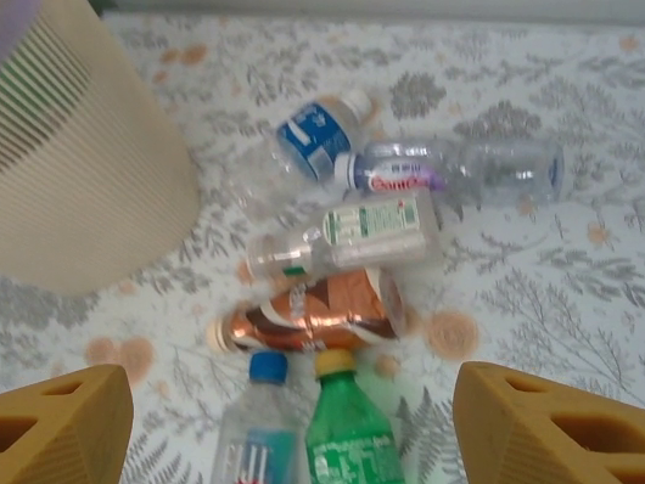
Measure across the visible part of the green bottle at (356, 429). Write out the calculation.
Real size ≈ 5.8 cm
Edge pixels: (306, 438), (390, 424)
Apparent size = √((390 - 306)² + (438 - 424)²) = 85 px
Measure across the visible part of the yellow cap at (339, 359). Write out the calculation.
Real size ≈ 2.9 cm
Edge pixels: (315, 365), (353, 357)
Apparent size = √((353 - 315)² + (365 - 357)²) = 39 px
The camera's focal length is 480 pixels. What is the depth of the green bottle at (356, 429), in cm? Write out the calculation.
Depth = focal length × real size / apparent size = 480 × 5.8 / 85 = 32.8 cm
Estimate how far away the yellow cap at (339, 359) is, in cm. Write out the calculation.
Depth = focal length × real size / apparent size = 480 × 2.9 / 39 = 35.7 cm
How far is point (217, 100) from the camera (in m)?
0.588
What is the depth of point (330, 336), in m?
0.356
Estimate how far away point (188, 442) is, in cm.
40.2
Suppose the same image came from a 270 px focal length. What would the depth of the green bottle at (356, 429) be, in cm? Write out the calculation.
Depth = focal length × real size / apparent size = 270 × 5.8 / 85 = 18.4 cm
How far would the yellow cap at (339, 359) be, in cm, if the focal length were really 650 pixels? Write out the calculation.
Depth = focal length × real size / apparent size = 650 × 2.9 / 39 = 48.3 cm
